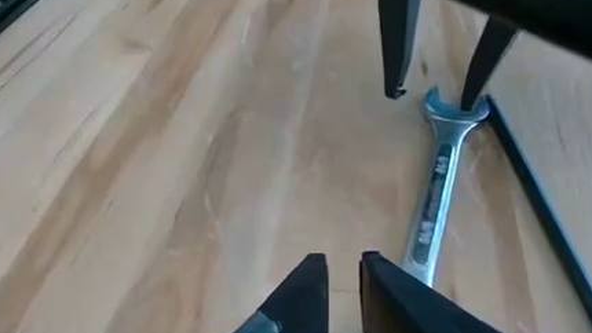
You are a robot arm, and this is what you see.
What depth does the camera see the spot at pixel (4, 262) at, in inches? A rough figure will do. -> 6 inches
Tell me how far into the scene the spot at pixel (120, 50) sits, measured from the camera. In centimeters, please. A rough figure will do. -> 25 centimeters
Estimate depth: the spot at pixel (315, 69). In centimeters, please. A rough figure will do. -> 23 centimeters
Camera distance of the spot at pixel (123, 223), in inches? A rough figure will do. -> 7 inches
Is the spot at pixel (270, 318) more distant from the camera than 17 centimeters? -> no
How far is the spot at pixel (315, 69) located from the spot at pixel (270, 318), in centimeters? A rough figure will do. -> 18 centimeters
